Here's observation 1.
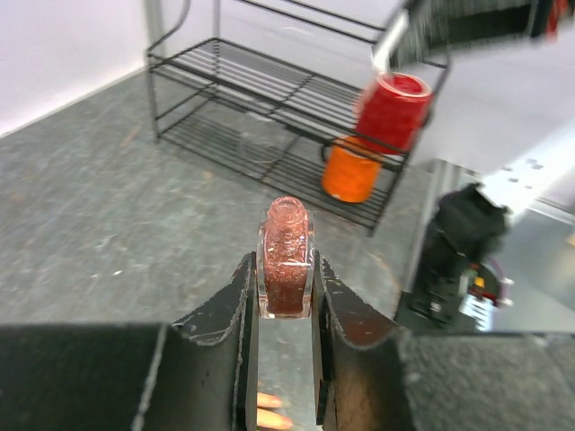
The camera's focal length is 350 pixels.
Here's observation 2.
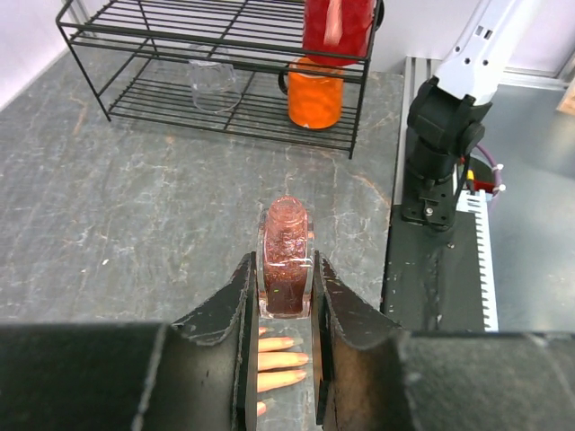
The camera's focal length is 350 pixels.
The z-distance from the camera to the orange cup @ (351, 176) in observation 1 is 22.6 inches.
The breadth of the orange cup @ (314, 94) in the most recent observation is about 3.5 inches.
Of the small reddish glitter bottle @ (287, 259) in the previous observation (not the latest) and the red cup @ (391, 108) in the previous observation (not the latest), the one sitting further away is the red cup.
